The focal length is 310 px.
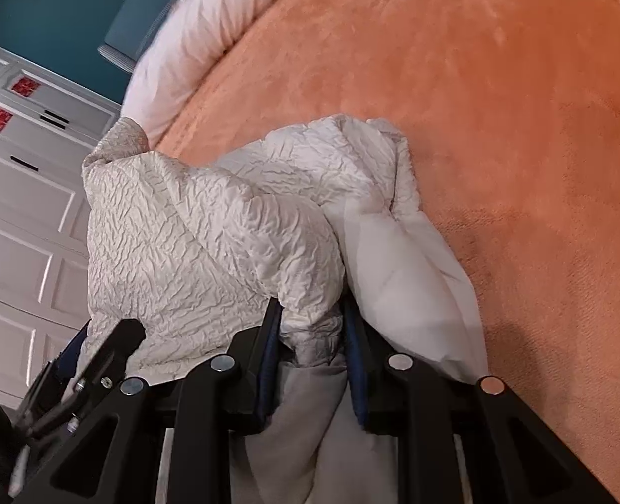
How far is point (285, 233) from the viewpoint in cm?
10.9

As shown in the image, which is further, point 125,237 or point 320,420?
point 125,237

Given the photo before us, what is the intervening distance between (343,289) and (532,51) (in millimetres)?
160

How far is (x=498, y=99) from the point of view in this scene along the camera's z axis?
118mm

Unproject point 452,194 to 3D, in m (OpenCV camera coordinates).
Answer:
(0.066, -0.026, 0.128)

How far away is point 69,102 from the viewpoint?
4.873 ft

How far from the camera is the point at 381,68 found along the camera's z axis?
194mm

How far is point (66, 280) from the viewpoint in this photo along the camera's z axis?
1173 millimetres

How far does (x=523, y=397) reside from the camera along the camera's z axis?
0.081 metres

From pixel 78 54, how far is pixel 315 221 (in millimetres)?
2413

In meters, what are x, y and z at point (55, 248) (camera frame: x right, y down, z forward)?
(-1.317, 0.014, 1.180)

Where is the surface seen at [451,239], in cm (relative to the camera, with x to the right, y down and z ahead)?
(6.2, -0.5, 12.3)

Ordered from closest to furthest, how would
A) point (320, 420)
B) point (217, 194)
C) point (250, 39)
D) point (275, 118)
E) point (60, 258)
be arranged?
point (320, 420) < point (217, 194) < point (275, 118) < point (250, 39) < point (60, 258)

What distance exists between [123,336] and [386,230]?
0.137 meters

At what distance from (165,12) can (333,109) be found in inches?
68.99

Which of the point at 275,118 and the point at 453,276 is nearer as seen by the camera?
the point at 453,276

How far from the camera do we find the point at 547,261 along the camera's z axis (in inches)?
3.52

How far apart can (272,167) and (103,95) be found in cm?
248.9

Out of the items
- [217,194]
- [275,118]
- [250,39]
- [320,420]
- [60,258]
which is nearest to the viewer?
[320,420]

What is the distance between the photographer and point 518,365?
0.285ft

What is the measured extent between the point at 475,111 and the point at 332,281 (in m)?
0.113

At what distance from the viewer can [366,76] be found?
20.4 centimetres

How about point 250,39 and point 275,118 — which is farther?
point 250,39
